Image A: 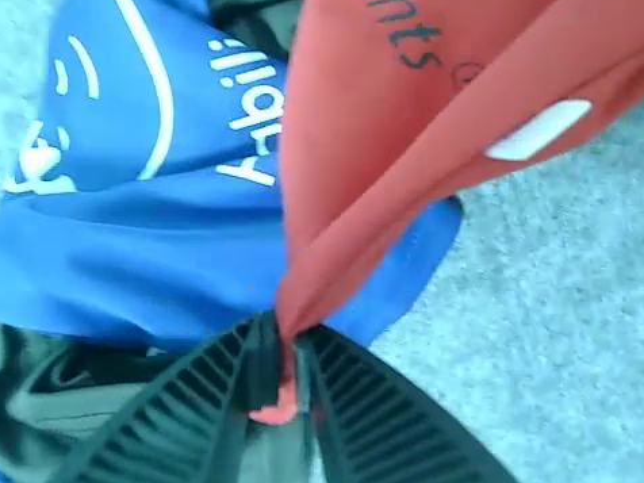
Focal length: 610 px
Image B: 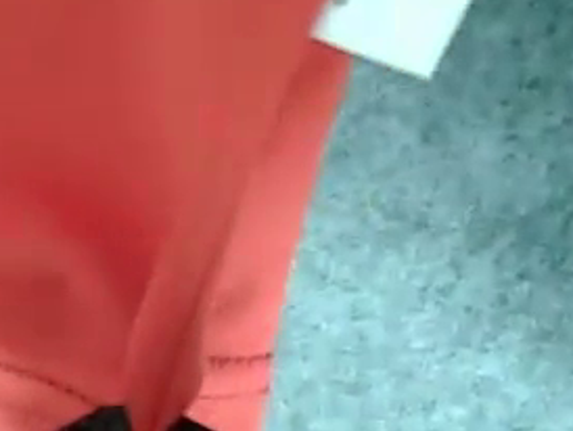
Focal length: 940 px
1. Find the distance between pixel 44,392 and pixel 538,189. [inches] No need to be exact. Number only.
4
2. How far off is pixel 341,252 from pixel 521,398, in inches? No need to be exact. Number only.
2
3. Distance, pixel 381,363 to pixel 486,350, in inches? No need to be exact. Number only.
1
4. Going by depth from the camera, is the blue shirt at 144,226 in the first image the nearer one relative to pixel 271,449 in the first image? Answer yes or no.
yes
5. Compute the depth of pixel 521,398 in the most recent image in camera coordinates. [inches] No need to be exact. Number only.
8
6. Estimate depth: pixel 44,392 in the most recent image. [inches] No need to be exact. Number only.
6
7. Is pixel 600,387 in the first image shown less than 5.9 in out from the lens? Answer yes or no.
no
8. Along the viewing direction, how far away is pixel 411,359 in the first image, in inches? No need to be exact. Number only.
10
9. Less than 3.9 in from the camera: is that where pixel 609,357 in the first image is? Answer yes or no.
no
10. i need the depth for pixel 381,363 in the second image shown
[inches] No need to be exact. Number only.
7
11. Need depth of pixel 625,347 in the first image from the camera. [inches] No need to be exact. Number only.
9
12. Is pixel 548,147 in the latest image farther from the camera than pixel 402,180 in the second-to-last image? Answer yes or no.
yes
